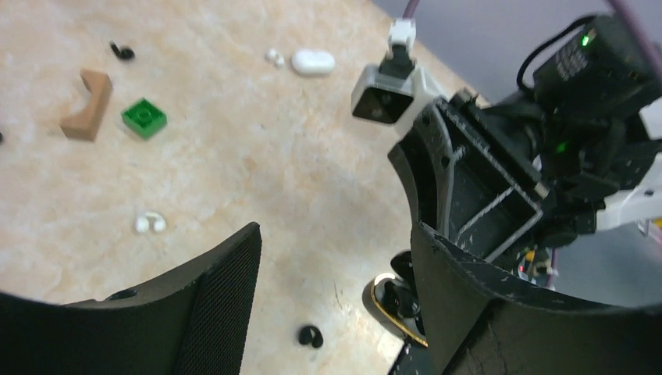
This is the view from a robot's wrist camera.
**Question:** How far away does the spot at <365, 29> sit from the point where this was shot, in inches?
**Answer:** 23.7 in

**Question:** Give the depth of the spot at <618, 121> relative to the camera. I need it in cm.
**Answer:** 25.5 cm

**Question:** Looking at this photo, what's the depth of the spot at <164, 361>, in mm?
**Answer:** 64 mm

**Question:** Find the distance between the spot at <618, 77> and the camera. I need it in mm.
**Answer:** 213 mm

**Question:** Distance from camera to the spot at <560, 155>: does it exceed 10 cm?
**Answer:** Yes

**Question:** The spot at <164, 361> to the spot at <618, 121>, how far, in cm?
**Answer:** 32.5 cm

